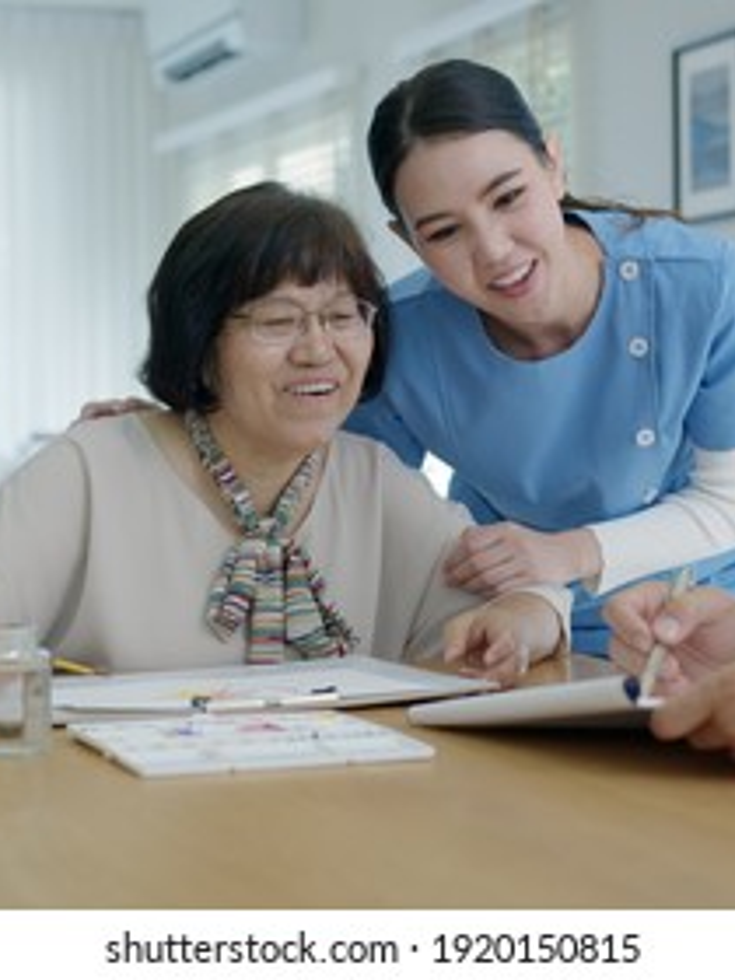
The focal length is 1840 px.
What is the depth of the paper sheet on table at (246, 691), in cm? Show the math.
Opposite edges: (51, 702), (479, 680)
True size ≈ 36.5 cm
Size in the image = √((479 - 51)² + (702 - 680)²) = 429 px
Depth = focal length × true size / size in the image = 1840 × 36.5 / 429 = 156.6 cm
